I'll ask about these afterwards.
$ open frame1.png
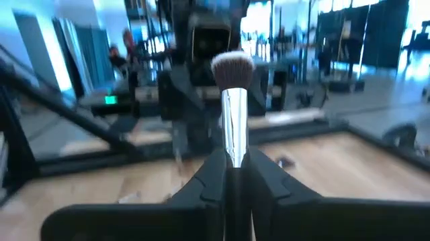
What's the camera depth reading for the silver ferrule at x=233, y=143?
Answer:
10.0 cm
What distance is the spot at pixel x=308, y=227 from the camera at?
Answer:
4.6 cm
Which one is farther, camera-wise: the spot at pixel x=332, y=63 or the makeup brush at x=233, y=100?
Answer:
the spot at pixel x=332, y=63
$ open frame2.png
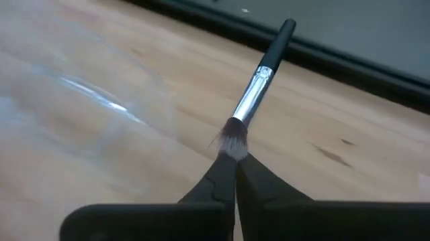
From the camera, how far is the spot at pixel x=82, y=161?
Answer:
18.0 cm
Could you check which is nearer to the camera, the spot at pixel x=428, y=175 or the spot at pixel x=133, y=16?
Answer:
the spot at pixel x=428, y=175
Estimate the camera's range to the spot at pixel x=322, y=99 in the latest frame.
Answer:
21.7 cm
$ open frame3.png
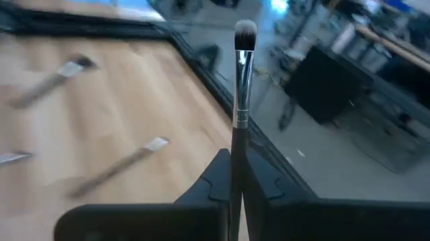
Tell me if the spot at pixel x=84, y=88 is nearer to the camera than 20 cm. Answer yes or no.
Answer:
no
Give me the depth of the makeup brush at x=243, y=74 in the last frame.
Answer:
9.3 cm
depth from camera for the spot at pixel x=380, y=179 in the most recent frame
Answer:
193.6 cm
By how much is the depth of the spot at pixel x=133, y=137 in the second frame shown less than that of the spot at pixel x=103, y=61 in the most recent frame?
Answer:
20.8 cm
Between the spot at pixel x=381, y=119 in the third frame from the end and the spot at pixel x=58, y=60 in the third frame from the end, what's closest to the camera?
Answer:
the spot at pixel x=381, y=119 in the third frame from the end
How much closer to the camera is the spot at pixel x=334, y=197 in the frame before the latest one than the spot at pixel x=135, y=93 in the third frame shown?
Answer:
20.2 cm
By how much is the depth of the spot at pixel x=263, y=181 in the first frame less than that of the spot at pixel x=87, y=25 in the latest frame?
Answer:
36.6 cm
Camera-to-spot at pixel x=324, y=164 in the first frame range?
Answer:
41.3 cm
